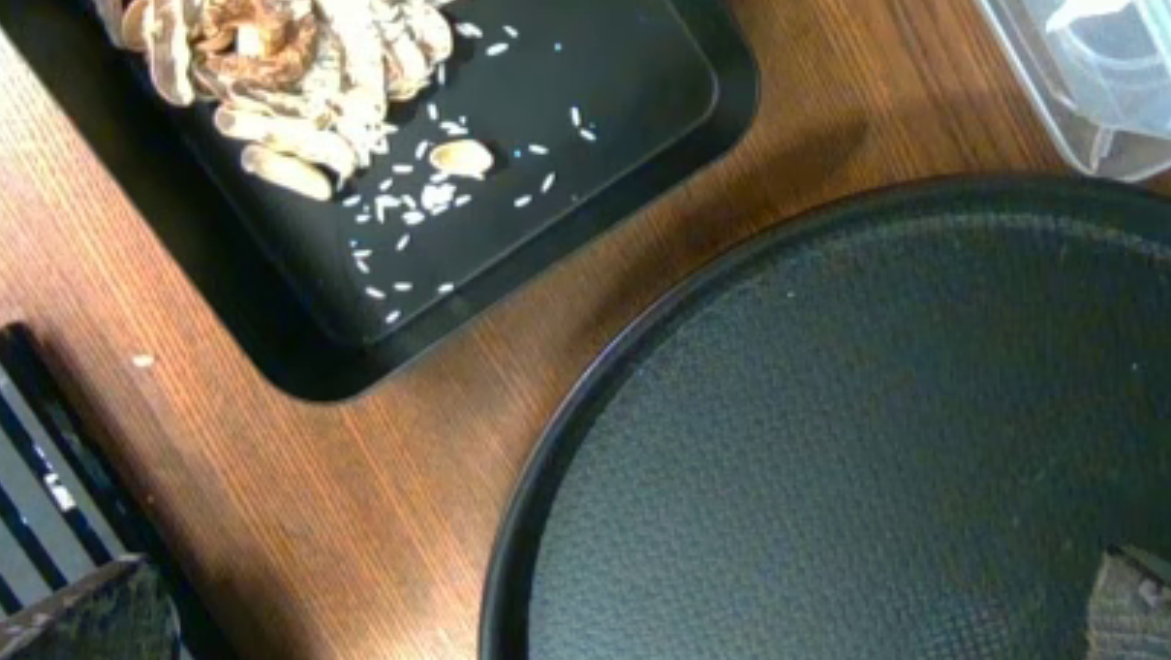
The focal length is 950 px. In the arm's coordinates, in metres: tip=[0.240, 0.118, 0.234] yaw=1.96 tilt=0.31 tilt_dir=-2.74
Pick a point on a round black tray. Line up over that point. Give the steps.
Round black tray: pixel (989, 379)
Spot straight below the gripper: (637, 262)
Offset right in the picture ~ 0.128 m
Offset up in the picture ~ -0.041 m
Picture right, in the arm's axes = (cos(yaw), sin(yaw)) = (cos(1.96), sin(1.96)) = (-0.379, 0.925)
Picture up, in the arm's axes = (-sin(yaw), cos(yaw)) = (-0.925, -0.379)
Move = offset right * picture right + offset up * picture up = 0.128 * (-0.379, 0.925) + (-0.041) * (-0.925, -0.379) = (-0.011, 0.134) m
New position = tip + move = (0.240, 0.118) + (-0.011, 0.134) = (0.229, 0.252) m
Distance to move = sqrt((-0.011)**2 + 0.134**2) = 0.134 m
Lined up before the move (within 0.02 m)? 0.134 >= 0.02, so no
